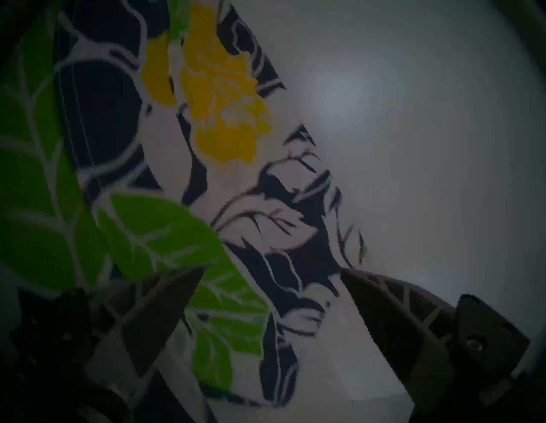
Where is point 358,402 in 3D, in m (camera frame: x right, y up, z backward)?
(0.198, -0.441, -0.392)

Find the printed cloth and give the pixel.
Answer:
(224, 118)

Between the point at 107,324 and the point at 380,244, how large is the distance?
1.054 feet

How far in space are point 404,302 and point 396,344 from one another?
1.6 cm

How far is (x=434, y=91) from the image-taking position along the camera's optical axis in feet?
1.043

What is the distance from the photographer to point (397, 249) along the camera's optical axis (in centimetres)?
29.5

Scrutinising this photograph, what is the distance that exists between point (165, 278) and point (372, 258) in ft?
0.967

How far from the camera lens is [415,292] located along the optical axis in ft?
0.234

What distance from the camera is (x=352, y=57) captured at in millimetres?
295

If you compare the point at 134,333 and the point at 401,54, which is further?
the point at 401,54

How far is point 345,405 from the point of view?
0.364 m

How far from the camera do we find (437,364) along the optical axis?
0.152 ft

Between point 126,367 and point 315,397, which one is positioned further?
point 315,397

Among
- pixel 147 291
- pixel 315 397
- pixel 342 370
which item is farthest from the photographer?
pixel 342 370

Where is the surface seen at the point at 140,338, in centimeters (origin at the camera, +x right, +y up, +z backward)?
(-4.6, -4.4, -6.3)

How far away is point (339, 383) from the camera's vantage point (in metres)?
0.380

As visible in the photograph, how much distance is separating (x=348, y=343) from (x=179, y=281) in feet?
1.306

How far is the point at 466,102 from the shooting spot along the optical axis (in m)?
0.326
